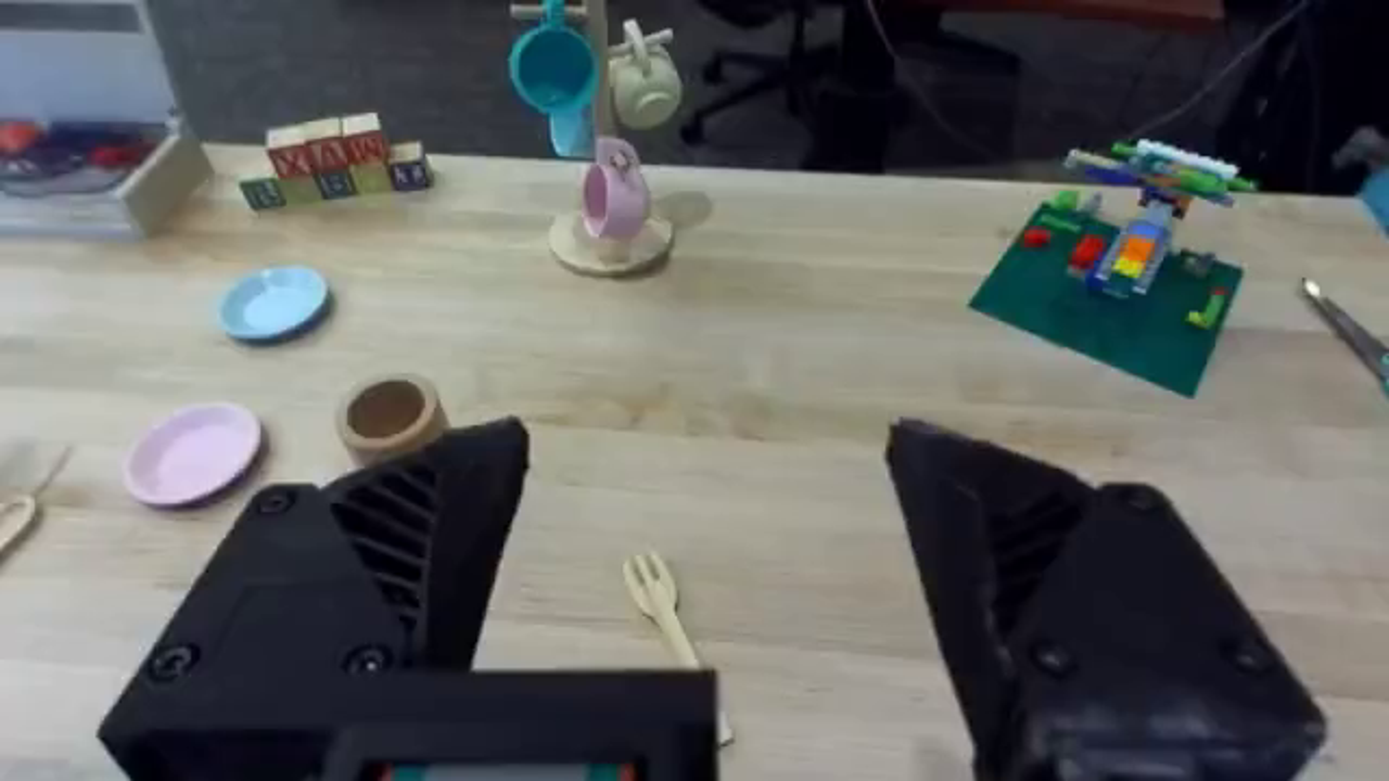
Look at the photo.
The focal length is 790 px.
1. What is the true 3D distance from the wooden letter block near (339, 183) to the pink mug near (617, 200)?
Looks like 0.289 metres.
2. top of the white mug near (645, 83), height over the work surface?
Its top is 0.157 metres up.
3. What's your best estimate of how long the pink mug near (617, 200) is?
It's about 0.070 metres long.
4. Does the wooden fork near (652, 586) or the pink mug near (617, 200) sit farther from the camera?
The pink mug is the farther one.
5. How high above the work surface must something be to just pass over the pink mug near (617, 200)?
It reaches 0.103 metres.
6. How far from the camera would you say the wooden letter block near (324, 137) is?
Around 0.659 metres.
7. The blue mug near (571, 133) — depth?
It's about 0.600 metres away.
